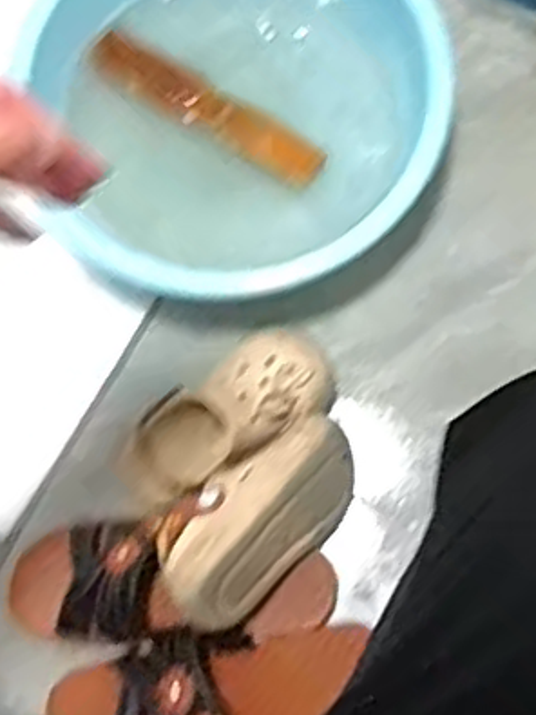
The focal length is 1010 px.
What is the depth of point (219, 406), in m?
0.735
